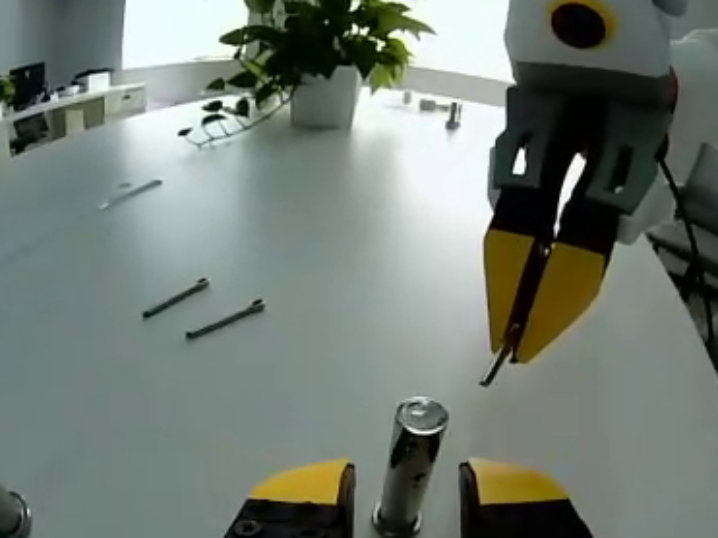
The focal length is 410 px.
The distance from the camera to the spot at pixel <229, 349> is 21.2 centimetres.
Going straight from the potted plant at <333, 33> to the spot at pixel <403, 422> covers 74.6 centimetres.
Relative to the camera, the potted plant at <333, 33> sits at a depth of 67.0 centimetres.
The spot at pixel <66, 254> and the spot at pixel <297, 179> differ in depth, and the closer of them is the spot at pixel <66, 254>.
